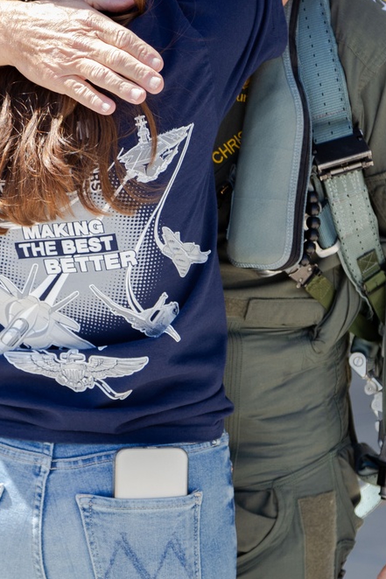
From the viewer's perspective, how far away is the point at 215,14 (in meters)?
1.96

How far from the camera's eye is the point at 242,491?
90.5 inches

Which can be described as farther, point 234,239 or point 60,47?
point 234,239

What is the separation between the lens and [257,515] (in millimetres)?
2272

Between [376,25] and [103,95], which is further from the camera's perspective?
[376,25]

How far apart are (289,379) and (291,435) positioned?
0.08 metres

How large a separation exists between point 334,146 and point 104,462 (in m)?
0.62

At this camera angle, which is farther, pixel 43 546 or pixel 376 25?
pixel 376 25

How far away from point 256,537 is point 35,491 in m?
0.46

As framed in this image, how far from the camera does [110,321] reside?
1.93 metres

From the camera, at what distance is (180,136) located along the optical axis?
1.90m

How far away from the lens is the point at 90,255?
190cm

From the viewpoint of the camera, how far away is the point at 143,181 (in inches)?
74.0

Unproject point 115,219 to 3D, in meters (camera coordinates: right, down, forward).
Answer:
(-0.09, -0.09, 1.88)

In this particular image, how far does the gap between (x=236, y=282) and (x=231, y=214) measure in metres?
0.13

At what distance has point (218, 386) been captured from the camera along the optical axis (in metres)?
2.03

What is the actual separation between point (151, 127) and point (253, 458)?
2.11 feet

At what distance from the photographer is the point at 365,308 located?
2.43 meters

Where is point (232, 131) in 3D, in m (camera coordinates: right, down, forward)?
(0.06, -0.24, 2.30)

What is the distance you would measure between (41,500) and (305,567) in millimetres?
535

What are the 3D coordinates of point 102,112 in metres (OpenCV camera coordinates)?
(-0.11, -0.21, 1.79)
